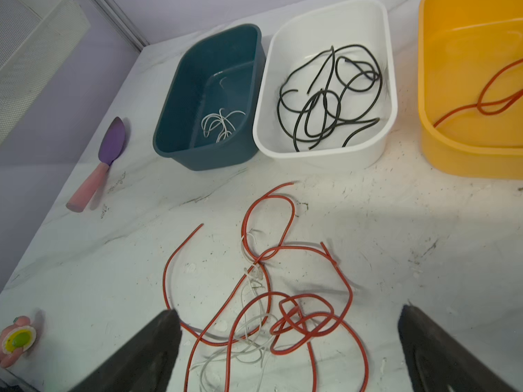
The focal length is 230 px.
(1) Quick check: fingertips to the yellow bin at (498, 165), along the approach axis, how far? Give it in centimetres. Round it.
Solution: 13 centimetres
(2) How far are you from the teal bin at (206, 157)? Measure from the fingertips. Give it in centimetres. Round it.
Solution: 27 centimetres
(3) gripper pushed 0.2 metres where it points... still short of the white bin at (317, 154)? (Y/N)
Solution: N
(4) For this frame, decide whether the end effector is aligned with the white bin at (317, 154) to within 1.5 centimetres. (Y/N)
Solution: N
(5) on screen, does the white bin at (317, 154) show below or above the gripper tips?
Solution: Above
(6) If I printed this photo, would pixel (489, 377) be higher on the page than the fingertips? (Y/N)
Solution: N
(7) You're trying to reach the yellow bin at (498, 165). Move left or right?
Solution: Right
